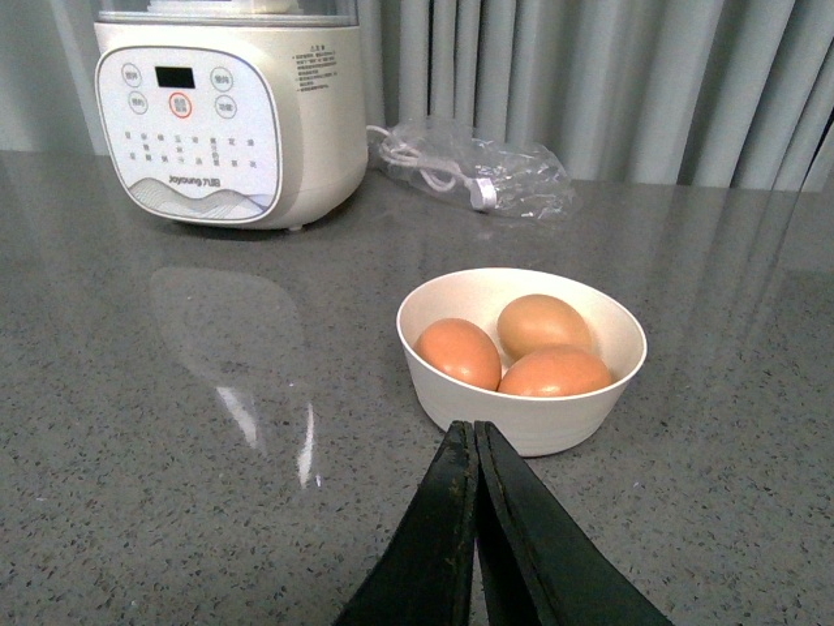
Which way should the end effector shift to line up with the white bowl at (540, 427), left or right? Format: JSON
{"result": "right"}
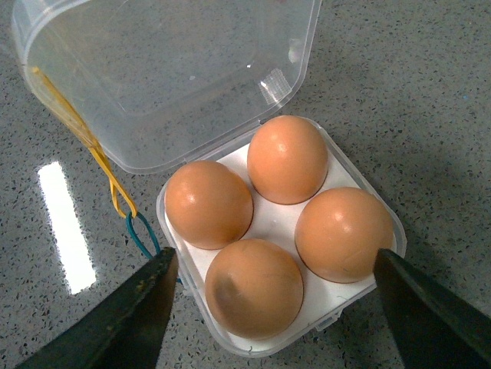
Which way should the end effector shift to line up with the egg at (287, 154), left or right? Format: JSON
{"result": "right"}
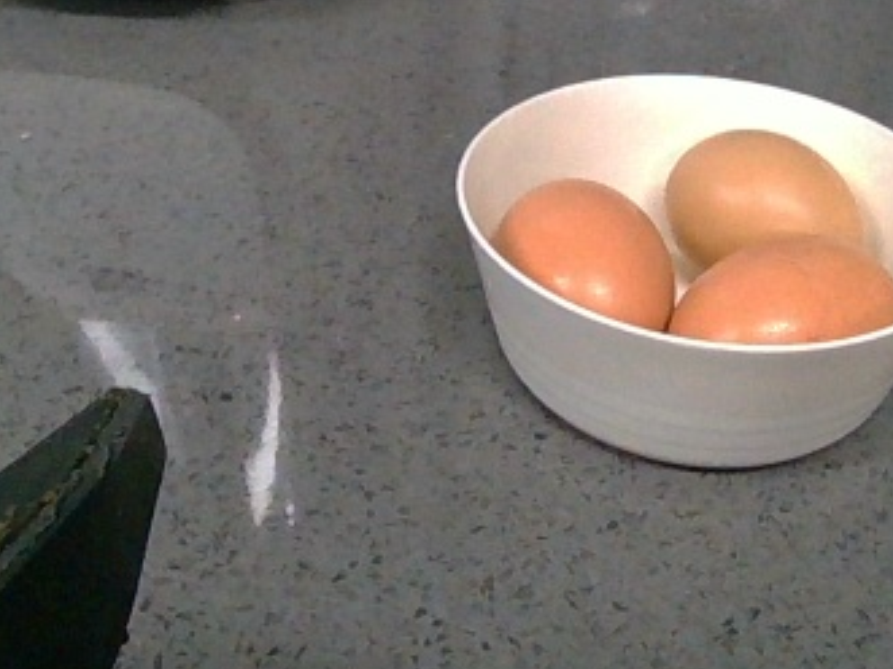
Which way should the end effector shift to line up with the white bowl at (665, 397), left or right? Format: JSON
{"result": "right"}
